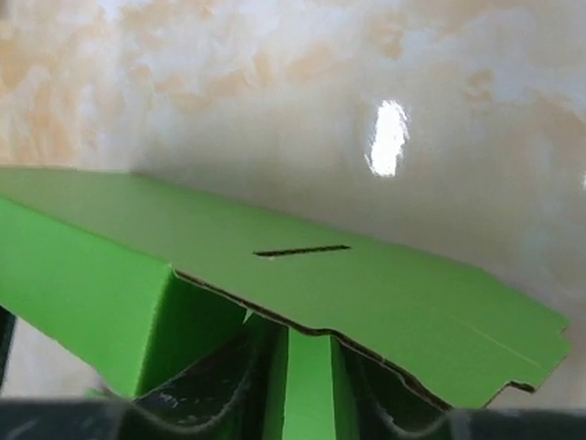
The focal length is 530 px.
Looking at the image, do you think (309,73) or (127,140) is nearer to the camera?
(309,73)

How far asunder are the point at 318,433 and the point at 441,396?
11.8cm

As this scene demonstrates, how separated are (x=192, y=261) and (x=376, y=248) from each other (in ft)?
0.190

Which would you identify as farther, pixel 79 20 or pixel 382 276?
pixel 79 20

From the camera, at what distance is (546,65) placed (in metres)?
0.121

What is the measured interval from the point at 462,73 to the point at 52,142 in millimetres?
202

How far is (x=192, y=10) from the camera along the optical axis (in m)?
0.191

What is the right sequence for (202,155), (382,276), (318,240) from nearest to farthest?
1. (382,276)
2. (318,240)
3. (202,155)

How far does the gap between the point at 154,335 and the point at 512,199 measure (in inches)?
3.52

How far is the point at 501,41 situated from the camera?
127 millimetres

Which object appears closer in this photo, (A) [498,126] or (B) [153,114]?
(A) [498,126]

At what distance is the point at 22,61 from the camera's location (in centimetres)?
26.9

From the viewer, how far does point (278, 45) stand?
17.0cm

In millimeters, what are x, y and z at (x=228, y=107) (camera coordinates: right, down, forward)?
(-22, -39, 186)

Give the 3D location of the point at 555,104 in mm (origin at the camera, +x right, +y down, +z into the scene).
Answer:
(62, -27, 121)

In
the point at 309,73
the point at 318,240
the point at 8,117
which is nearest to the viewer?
the point at 318,240

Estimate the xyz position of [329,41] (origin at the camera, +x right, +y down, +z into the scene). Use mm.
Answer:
(11, -53, 158)

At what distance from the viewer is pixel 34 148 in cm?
27.1

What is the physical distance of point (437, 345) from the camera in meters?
0.090

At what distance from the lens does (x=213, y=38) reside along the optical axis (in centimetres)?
18.7

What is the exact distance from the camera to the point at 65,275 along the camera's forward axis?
116 mm

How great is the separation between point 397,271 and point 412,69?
0.184ft

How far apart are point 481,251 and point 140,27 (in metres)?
0.156
